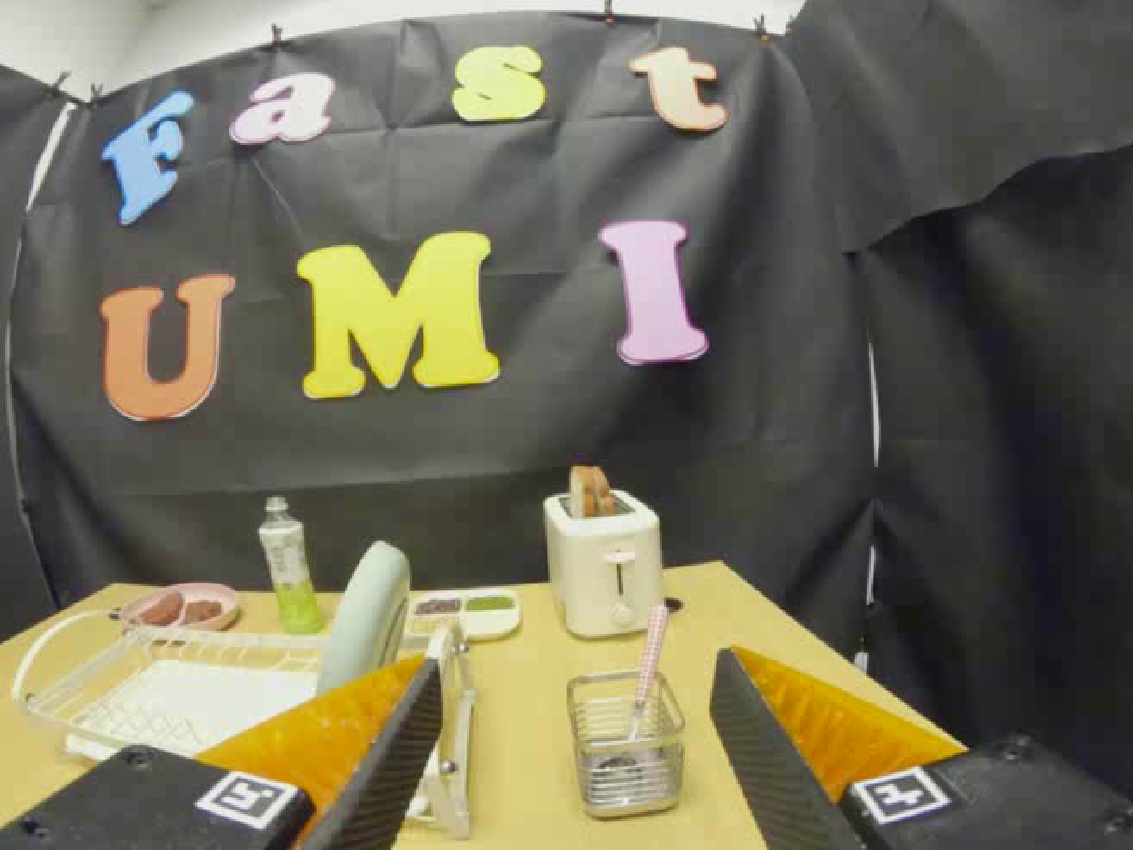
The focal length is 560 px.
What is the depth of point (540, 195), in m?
0.939
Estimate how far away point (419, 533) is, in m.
0.888
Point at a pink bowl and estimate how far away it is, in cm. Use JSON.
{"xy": [181, 607], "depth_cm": 64.7}
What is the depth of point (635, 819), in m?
0.295
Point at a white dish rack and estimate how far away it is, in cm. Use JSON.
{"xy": [152, 683], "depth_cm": 40.5}
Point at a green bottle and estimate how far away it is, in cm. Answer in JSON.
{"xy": [287, 566], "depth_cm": 63.4}
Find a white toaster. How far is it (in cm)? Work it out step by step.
Position in the image: (604, 561)
Edges: (549, 567), (659, 559)
Span in the image = sqrt((659 - 549)^2 + (567 - 559)^2) = 110 px
Real span ≈ 12.6 cm
Depth = focal length * real span / span in the image = 560 * 12.6 / 110 = 64.1 cm
